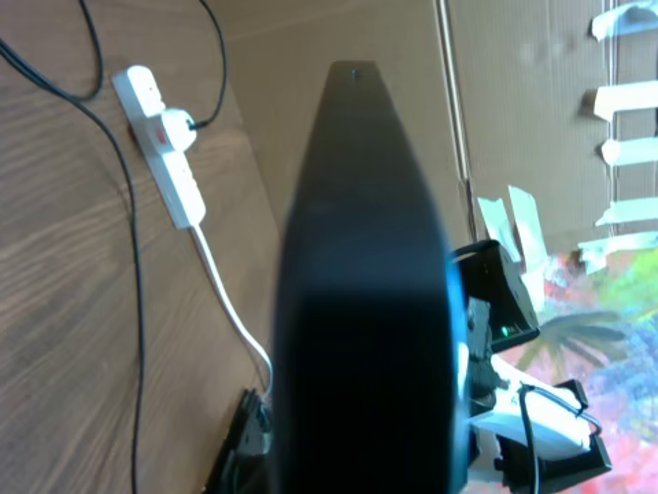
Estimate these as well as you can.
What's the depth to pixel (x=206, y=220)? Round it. approximately 70 cm
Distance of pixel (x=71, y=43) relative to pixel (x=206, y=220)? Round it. approximately 29 cm
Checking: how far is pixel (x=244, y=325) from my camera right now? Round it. approximately 76 cm
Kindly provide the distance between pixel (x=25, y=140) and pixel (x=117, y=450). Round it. approximately 30 cm
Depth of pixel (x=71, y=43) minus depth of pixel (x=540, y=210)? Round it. approximately -48 cm
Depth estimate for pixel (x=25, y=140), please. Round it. approximately 41 cm
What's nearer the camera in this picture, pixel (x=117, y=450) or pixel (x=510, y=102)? pixel (x=117, y=450)
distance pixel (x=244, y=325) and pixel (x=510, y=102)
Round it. approximately 68 cm
